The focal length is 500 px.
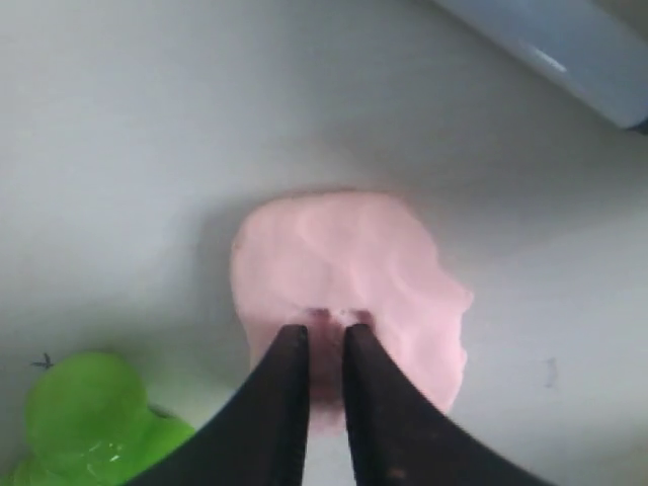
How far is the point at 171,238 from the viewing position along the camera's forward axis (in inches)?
5.34

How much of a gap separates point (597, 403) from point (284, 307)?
95 millimetres

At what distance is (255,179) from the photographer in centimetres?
12.8

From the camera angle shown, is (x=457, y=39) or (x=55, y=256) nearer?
(x=457, y=39)

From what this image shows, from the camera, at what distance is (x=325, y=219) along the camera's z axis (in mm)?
119

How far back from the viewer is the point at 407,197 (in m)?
0.126

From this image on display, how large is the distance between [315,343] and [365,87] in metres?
0.061

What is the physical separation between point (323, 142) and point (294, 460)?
0.071 metres

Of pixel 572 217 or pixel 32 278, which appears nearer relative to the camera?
pixel 572 217

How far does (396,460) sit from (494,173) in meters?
0.078

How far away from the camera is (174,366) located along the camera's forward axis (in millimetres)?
150

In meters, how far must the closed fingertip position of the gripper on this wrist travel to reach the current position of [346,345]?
0.016

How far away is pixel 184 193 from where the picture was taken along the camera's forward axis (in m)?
0.131

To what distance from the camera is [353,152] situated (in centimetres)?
12.3

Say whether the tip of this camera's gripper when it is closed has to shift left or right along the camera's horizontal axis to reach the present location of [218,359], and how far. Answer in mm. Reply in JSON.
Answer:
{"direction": "left", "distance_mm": 32}

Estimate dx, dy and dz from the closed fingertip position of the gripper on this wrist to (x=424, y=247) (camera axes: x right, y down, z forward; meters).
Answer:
(0.024, -0.027, 0.006)

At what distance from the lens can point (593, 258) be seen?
12.7 centimetres

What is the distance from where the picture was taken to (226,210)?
0.431ft

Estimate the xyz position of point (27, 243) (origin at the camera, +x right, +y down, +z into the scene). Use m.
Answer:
(-0.082, 0.006, 0.140)

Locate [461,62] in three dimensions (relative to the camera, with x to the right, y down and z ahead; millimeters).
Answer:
(32, -36, 114)

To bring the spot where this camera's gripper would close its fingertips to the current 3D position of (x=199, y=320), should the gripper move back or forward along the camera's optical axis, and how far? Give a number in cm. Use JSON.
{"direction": "forward", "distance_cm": 2.4}

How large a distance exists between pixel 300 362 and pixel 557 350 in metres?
0.080

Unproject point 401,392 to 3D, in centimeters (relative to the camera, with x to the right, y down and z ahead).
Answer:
(1.4, 2.9, 8.5)

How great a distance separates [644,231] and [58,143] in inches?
5.86
